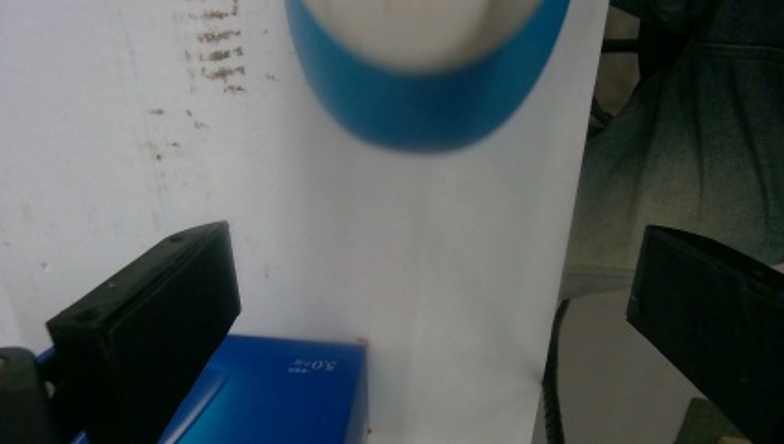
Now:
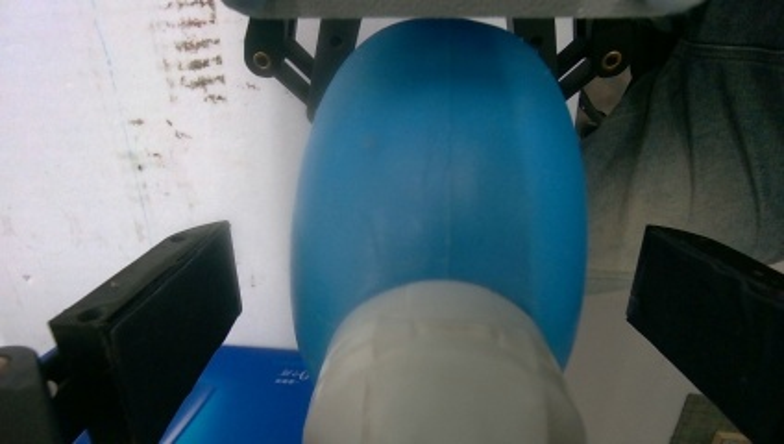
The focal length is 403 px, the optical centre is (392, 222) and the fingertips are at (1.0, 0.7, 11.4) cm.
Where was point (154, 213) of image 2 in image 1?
[171, 202]
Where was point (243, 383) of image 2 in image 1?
[255, 373]
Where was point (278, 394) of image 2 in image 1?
[290, 384]
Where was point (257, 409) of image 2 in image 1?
[271, 397]
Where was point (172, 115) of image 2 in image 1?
[192, 105]
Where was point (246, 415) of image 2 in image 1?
[260, 403]
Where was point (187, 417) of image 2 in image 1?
[201, 404]
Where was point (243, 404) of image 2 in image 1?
[256, 392]
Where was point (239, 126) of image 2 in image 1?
[257, 117]
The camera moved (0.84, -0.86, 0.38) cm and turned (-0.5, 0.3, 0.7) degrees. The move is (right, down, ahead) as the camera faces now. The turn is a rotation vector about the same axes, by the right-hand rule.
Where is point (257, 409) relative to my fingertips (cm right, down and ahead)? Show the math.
Same point in image 1: (271, 397)
Lens distortion: small
Without the rotation = (271, 397) rotated by (0.5, -0.3, -0.7) degrees = (271, 395)
Disparity in x = 271 − 257 = 14 px
Pixels from centre = 271 − 392 = -121 px
Depth = (focal length × move right − pixels from centre × move ahead) ÷ disparity = (403 × 0.84 − (-121) × 0.38) ÷ 14 = (338.52 − (-45.98)) ÷ 14 = 384.5 ÷ 14 = 27.5 cm
Right of the camera ≈ -9.3 cm
Down from the camera ≈ 12.9 cm
Offset = (right, down, depth) − fingertips = (-9.3, 12.9, 27.5) − (1.0, 0.7, 11.4) = (-10.3, 12.2, 16.1) cm
Would closing now pinch that exact spot? no
